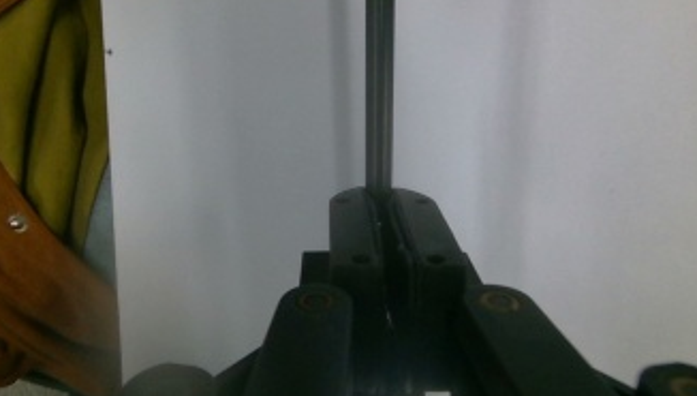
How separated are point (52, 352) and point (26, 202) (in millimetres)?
119

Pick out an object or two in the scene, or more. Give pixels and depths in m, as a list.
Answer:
- chopstick [377,71]: 0.101 m

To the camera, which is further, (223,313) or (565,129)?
(223,313)

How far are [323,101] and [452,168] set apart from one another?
0.050 meters

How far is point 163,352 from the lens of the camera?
18.4cm

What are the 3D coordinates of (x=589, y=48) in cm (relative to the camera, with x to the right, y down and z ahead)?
(7.7, -4.8, 14.9)

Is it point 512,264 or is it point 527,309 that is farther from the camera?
point 512,264

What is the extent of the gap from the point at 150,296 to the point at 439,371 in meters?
0.138

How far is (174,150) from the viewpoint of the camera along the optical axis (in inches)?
6.76

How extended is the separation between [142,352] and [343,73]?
0.447 feet

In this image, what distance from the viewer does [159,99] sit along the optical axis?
0.556 ft

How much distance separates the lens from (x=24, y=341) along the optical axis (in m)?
0.274

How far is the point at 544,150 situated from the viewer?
15.5 cm

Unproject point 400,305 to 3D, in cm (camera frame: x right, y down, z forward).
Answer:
(0.9, 1.9, 8.3)

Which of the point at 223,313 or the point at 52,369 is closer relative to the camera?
the point at 223,313

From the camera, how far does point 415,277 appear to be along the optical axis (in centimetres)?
7.9

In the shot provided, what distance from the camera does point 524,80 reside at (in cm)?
15.3

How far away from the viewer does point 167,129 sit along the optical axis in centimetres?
17.1
